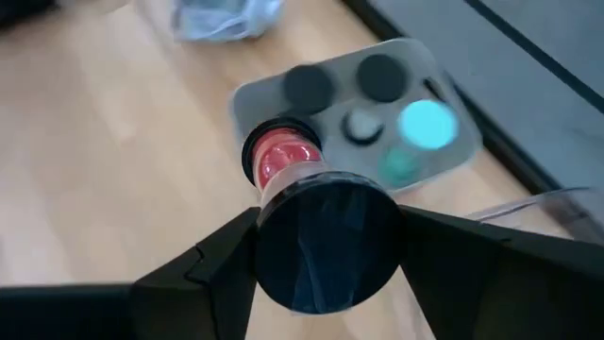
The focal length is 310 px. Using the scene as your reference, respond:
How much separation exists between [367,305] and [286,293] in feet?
0.760

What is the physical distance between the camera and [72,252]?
0.303 meters

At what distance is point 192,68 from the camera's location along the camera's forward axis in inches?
15.06

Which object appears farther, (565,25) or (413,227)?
(565,25)

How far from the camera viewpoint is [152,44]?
0.395 m

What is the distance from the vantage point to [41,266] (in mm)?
298

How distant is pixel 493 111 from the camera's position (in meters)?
1.312

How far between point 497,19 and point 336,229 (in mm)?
1866

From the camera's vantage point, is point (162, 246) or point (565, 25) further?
point (565, 25)

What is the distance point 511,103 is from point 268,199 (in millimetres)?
1568

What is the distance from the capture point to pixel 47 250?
0.303 metres

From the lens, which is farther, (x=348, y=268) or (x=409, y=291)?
(x=409, y=291)

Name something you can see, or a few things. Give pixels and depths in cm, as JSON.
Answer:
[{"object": "white bin", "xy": [533, 215], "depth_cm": 32.2}, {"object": "small red jar", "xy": [316, 212], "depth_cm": 8.6}]

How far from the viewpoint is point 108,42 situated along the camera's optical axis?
39.5 cm

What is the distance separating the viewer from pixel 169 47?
39.3cm

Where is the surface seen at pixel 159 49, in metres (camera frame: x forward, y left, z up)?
(0.392, 0.182, 0.154)

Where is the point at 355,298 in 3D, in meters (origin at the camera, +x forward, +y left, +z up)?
(0.094, -0.017, -0.040)

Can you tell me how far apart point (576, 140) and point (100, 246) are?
167.2 cm
